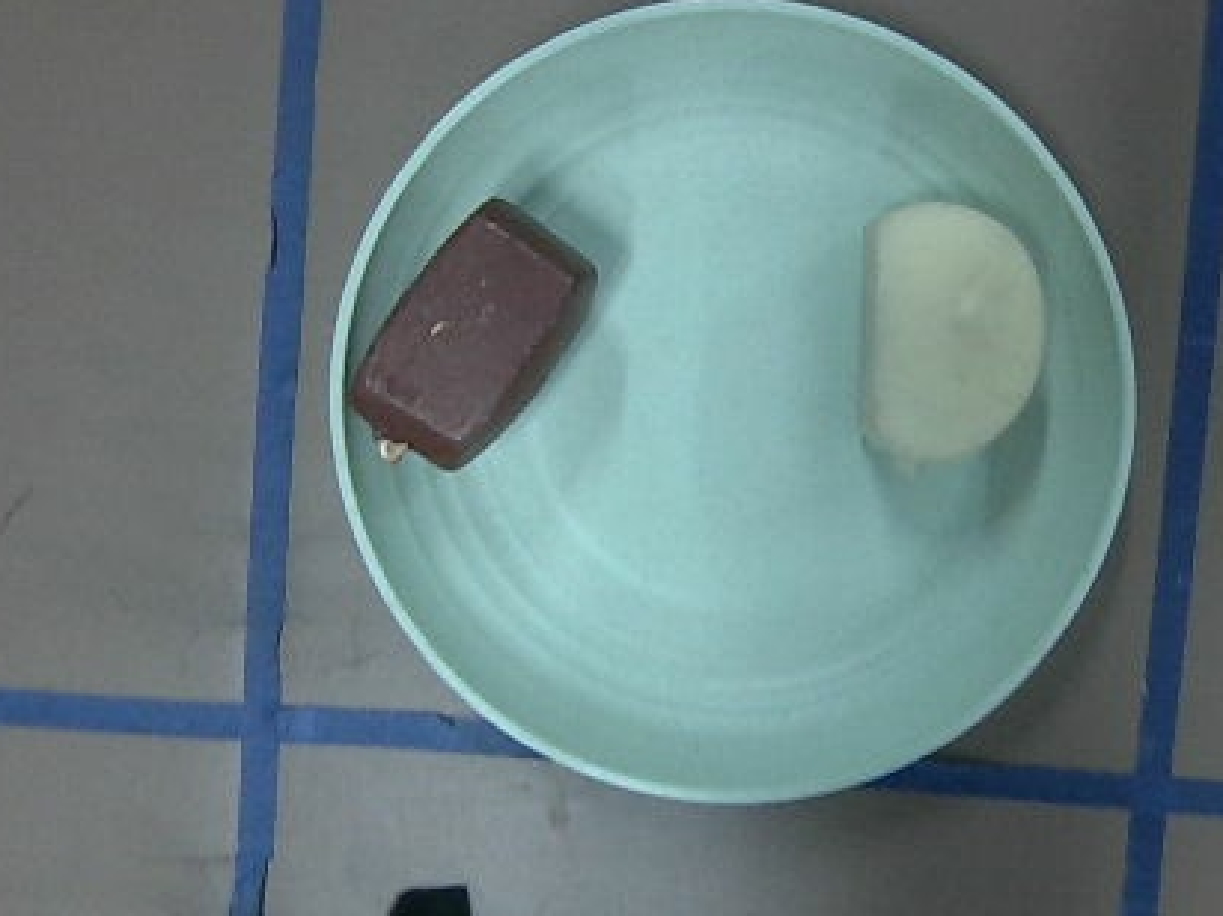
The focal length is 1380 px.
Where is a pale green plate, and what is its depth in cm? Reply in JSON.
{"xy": [673, 581], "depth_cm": 36.7}
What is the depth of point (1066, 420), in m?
0.356
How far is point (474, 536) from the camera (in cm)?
36.1
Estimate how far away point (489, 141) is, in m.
0.346
